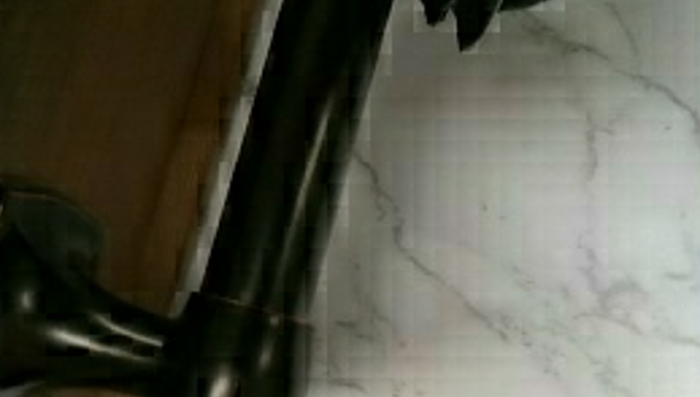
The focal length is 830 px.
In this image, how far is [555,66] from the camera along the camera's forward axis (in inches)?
9.20

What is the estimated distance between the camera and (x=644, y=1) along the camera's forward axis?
0.235 m

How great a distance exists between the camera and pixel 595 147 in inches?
8.95

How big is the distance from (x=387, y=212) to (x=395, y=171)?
0.012m

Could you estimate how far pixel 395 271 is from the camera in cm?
22.6

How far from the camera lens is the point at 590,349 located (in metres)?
0.216

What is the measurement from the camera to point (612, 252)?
221 mm

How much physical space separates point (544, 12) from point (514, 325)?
0.287 ft

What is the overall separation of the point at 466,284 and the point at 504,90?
0.181 feet

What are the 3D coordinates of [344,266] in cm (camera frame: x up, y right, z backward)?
(-1.8, -0.2, -22.8)

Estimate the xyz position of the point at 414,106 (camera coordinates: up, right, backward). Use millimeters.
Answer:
(26, 18, -236)

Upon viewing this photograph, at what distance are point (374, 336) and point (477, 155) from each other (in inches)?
2.22

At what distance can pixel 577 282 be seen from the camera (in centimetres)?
22.0

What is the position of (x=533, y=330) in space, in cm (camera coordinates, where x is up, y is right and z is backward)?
(-3.4, 4.7, -21.9)

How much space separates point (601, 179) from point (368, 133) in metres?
0.063

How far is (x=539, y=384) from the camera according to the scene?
0.707ft

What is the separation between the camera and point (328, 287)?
22.7cm

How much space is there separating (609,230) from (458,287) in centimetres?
4.1
